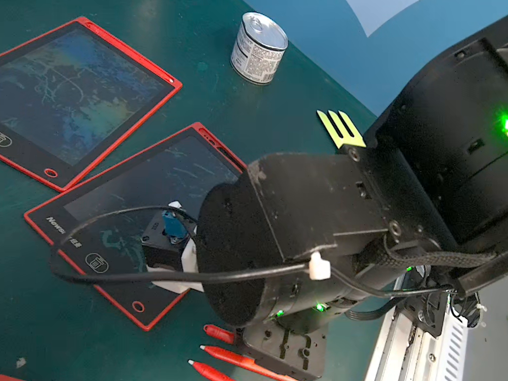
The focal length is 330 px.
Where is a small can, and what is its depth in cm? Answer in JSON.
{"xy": [259, 49], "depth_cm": 47.5}
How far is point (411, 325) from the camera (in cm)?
42.7
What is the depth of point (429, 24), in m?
0.56
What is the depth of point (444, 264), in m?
0.14
